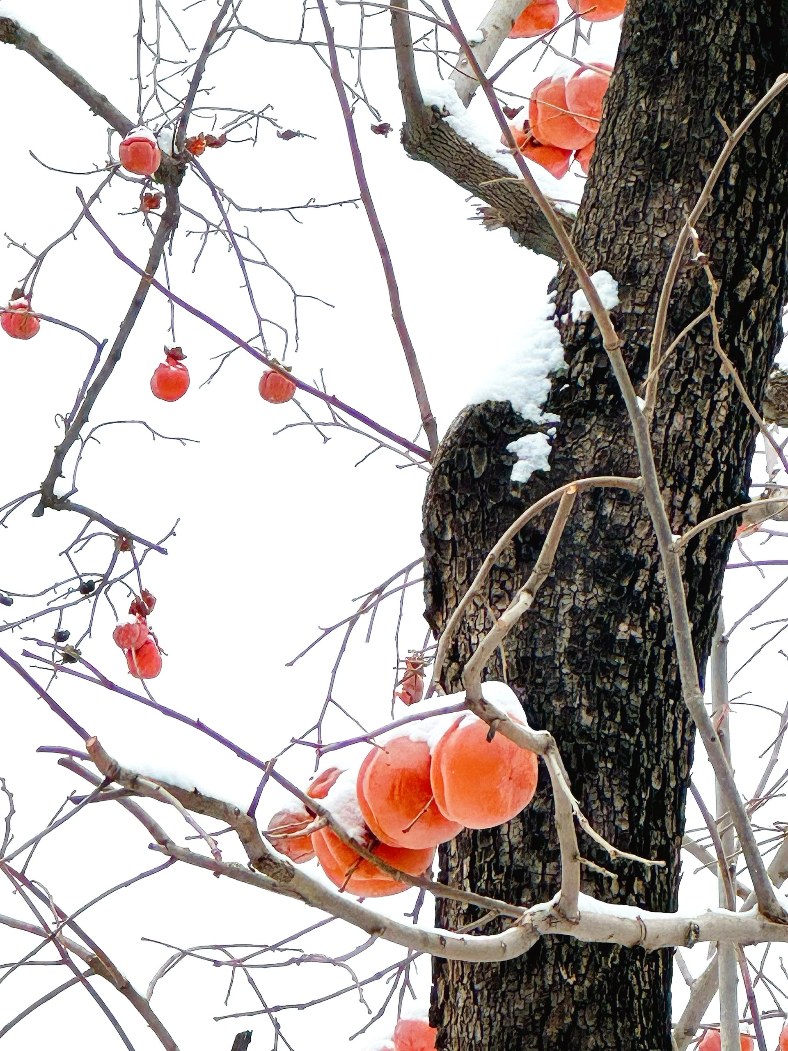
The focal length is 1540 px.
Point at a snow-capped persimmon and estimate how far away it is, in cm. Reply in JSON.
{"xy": [365, 869], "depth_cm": 94.1}
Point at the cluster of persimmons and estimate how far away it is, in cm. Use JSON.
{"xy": [409, 801], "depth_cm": 91.0}
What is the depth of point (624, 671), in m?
1.074
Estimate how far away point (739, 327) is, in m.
1.134
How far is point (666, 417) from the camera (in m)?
1.109
